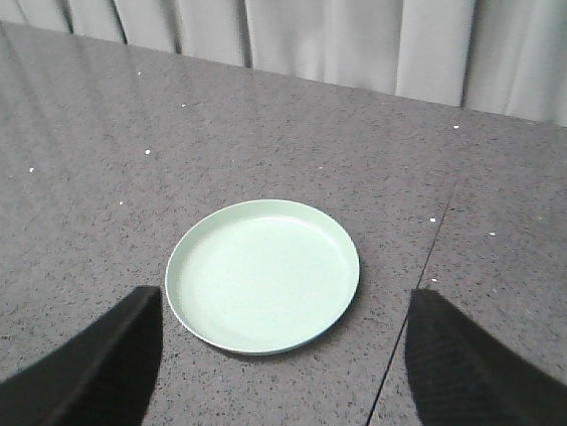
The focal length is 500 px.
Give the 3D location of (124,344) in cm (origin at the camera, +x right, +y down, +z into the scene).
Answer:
(-3.0, 2.4, 9.3)

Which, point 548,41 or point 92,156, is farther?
point 92,156

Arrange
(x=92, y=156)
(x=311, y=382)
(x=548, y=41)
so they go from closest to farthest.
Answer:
1. (x=311, y=382)
2. (x=548, y=41)
3. (x=92, y=156)

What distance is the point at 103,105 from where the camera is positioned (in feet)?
2.482

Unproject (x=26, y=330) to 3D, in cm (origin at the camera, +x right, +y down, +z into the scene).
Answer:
(-22.5, 10.3, 44.3)

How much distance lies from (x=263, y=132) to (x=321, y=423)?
40.9 centimetres

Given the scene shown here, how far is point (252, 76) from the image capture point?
79.4 cm

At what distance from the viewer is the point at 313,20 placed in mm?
702

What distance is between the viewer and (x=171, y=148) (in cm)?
64.7

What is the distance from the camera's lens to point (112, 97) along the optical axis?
77.9 centimetres

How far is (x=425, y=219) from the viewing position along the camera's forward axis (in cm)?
53.4

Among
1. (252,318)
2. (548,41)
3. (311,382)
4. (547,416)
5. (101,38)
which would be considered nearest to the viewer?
(547,416)

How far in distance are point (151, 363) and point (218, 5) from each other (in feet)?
2.365

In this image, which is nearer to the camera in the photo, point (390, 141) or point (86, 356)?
point (86, 356)

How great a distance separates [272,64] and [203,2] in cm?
13.9

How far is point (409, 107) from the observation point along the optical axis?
69.3cm

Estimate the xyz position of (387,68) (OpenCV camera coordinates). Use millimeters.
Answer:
(144, -200, 681)

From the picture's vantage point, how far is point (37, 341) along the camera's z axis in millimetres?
435

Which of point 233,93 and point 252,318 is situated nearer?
point 252,318

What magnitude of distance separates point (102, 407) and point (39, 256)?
1.558 ft

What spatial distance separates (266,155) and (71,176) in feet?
0.781

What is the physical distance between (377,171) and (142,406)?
1.716ft

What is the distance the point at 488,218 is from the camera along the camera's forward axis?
1.741 feet
